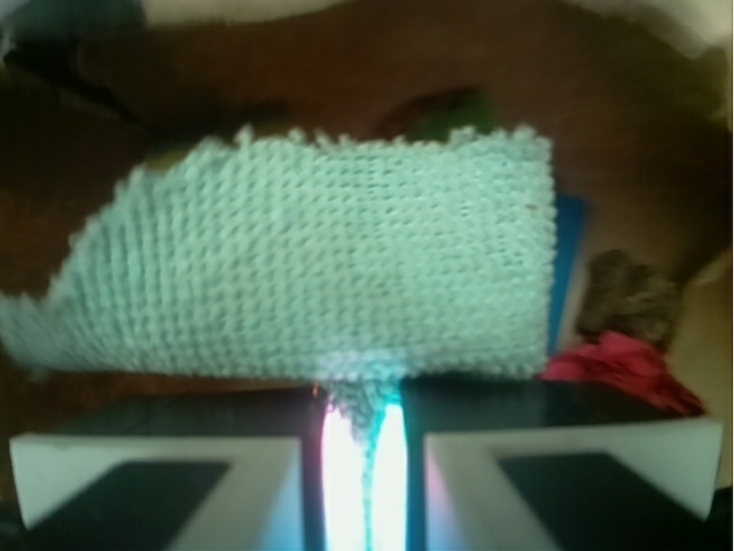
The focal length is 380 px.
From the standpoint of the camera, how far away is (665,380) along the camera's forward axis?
9.9 centimetres

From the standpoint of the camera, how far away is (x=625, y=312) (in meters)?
0.111

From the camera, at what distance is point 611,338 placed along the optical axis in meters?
0.107

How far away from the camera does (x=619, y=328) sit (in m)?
0.110

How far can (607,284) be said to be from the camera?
0.117 metres

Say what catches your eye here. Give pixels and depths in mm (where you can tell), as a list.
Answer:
- red fabric ball (619, 371): 104 mm
- blue cloth (321, 277)
